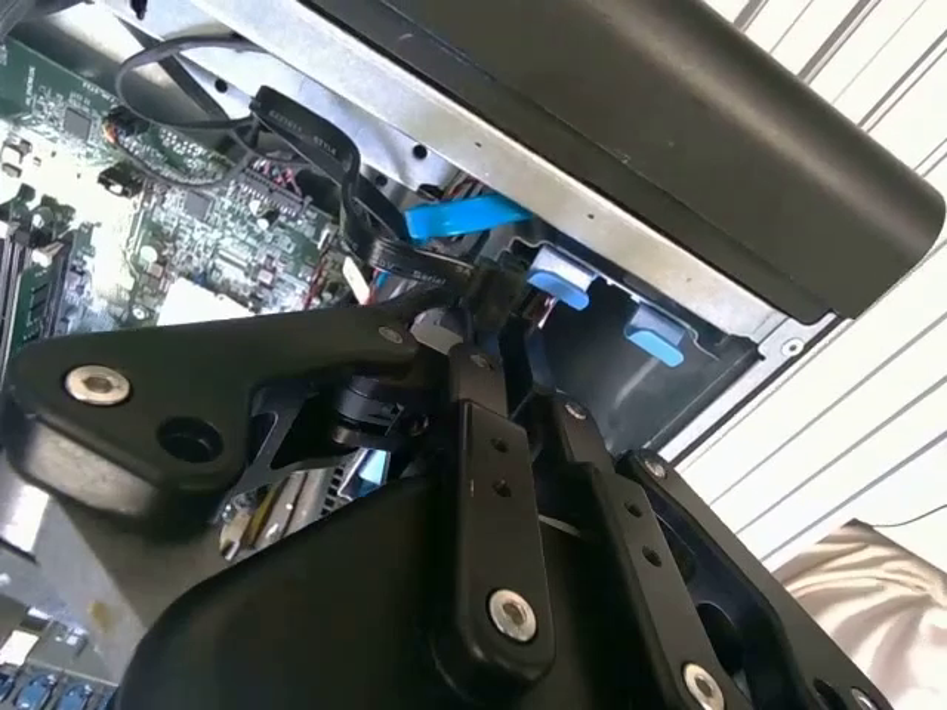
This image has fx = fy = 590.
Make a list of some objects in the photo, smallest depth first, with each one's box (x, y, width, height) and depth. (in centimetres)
- green motherboard: [0, 40, 343, 321]; 29.6 cm
- beige cloth: [775, 524, 172, 186]; 69.7 cm

